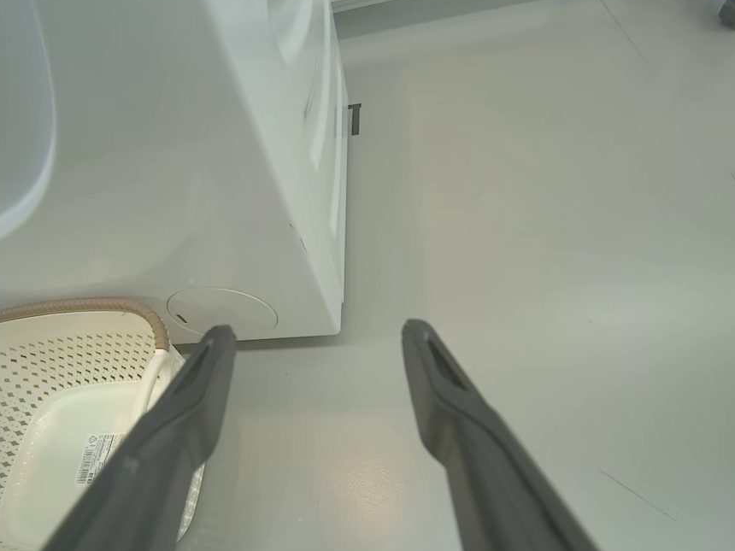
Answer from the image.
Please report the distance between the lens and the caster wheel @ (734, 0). 66 centimeters
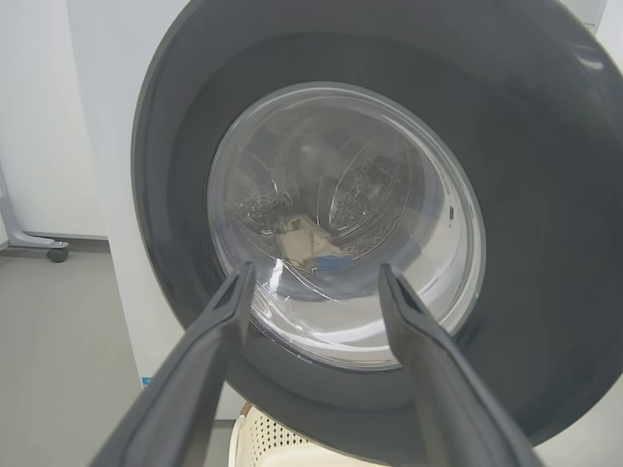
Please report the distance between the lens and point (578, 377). 21 centimeters
